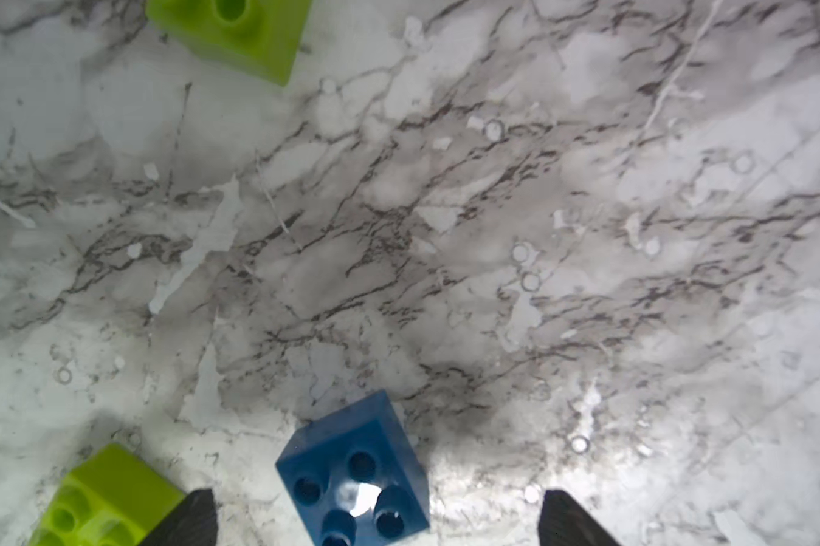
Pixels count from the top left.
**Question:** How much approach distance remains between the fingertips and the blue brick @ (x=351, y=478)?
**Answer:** About 0.6 cm.

